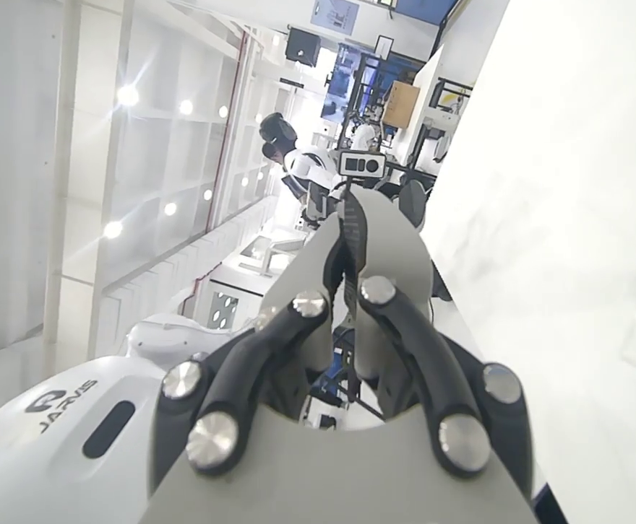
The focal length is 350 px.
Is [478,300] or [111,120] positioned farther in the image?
[111,120]

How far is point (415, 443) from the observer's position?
6.5 cm

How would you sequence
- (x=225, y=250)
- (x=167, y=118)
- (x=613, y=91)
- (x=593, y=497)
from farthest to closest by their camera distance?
(x=225, y=250)
(x=167, y=118)
(x=613, y=91)
(x=593, y=497)

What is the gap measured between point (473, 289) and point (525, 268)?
105 millimetres

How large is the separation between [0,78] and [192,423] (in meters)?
4.799

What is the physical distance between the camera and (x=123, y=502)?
0.354 m

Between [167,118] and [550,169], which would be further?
[167,118]

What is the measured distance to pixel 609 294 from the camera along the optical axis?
203mm

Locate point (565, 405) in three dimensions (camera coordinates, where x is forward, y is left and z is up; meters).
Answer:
(0.223, -0.173, -0.098)

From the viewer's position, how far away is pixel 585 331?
218 mm

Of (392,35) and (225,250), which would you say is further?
(225,250)

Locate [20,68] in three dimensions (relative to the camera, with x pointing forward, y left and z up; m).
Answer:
(3.391, 3.033, 2.021)

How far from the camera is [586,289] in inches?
8.83

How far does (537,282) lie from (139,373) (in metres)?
0.490

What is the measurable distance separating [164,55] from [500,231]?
228.80 inches

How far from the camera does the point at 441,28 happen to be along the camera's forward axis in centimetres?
334.7

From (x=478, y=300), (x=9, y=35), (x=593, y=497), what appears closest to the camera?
(x=593, y=497)

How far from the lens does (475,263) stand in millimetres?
416

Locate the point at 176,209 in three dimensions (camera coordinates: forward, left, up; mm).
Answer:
(5981, 2439, 996)

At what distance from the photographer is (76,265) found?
4791mm

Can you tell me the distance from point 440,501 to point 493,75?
0.625 metres

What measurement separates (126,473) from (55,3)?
5.083m

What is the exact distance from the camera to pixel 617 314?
0.642ft
